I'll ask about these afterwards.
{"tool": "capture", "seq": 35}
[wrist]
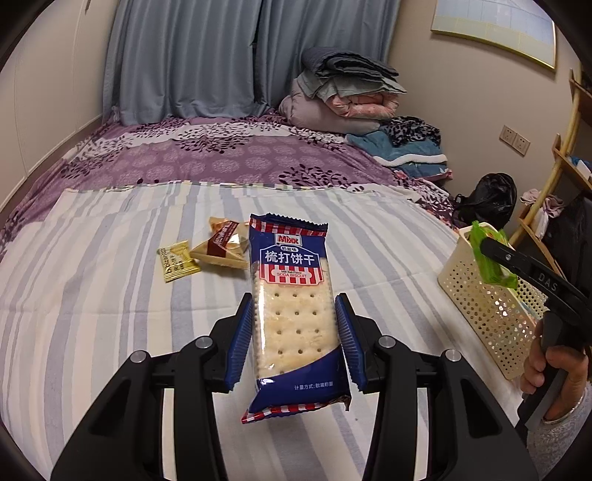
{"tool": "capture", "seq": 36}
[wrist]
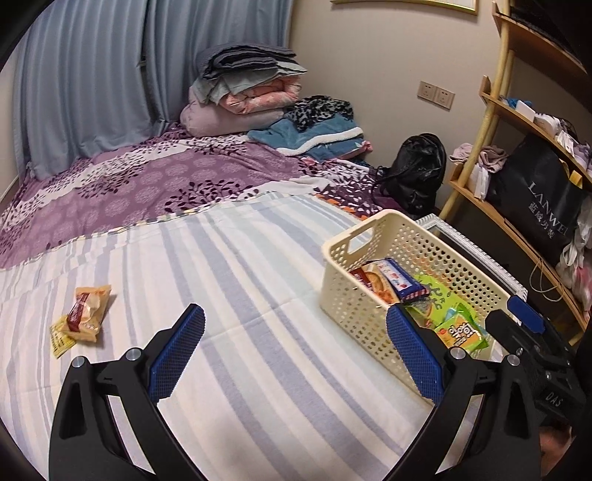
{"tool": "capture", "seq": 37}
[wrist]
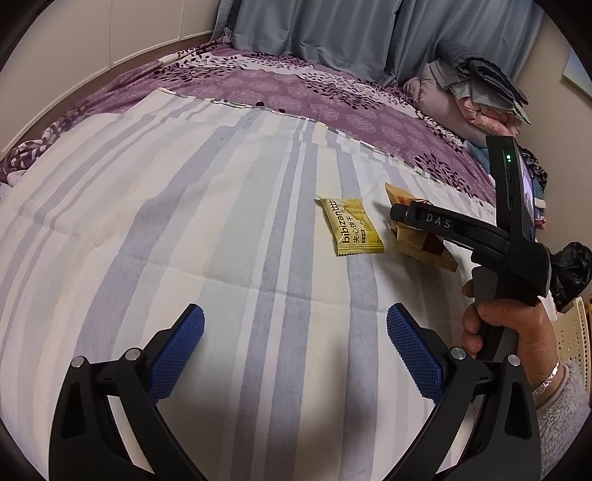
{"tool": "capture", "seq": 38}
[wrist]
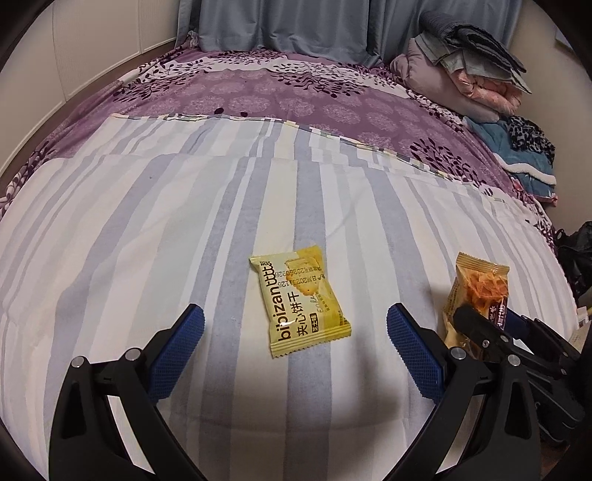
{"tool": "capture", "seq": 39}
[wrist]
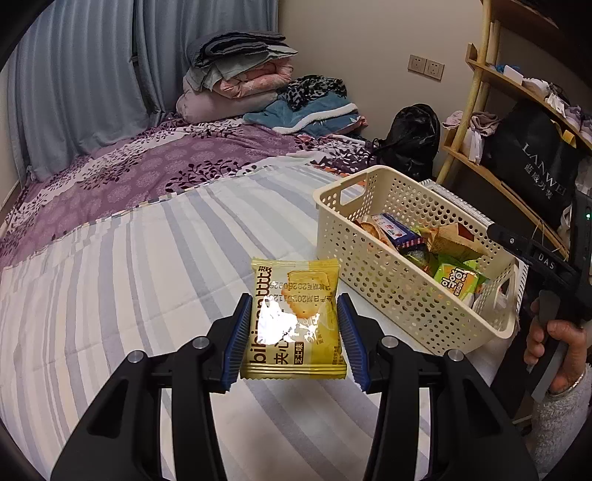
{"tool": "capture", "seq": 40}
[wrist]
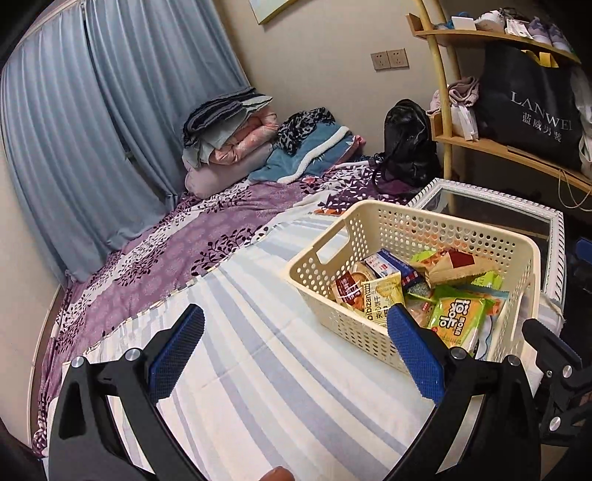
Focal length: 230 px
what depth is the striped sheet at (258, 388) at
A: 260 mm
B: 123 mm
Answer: A
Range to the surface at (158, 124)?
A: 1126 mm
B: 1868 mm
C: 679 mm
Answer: A
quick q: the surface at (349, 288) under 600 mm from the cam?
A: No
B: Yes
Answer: B
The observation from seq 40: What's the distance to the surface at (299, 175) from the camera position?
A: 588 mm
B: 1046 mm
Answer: B
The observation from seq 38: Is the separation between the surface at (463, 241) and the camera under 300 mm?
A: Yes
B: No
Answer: A
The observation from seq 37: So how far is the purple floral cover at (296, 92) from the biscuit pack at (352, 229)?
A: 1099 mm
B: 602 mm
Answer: B
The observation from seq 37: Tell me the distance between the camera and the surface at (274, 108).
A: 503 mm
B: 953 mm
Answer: A
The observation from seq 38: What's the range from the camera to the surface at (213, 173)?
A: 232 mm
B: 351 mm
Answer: A
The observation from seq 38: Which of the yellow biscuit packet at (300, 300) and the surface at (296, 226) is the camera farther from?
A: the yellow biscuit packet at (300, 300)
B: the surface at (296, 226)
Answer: B
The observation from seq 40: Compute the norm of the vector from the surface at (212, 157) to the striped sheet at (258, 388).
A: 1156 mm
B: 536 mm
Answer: A
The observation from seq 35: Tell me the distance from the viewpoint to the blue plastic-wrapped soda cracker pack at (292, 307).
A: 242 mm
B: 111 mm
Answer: B
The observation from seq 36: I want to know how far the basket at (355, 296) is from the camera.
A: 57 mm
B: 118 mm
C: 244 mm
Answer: C
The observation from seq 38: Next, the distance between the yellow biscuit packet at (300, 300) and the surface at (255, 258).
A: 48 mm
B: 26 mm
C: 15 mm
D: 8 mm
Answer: A
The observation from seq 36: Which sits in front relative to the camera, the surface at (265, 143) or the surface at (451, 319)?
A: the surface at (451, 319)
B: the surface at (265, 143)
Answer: A
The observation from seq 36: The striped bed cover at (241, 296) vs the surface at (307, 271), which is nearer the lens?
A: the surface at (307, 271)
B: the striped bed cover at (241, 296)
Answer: B
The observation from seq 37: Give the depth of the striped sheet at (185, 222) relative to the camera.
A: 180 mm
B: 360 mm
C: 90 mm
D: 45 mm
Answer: A
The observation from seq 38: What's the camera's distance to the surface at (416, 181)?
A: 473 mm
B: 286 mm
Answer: B
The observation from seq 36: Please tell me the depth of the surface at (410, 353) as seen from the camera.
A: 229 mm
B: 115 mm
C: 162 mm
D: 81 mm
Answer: D
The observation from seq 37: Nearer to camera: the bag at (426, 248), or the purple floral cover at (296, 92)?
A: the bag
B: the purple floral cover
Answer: A
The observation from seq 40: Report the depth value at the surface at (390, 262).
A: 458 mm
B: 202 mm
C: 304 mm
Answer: C
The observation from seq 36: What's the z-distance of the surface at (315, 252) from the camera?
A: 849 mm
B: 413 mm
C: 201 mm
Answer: B
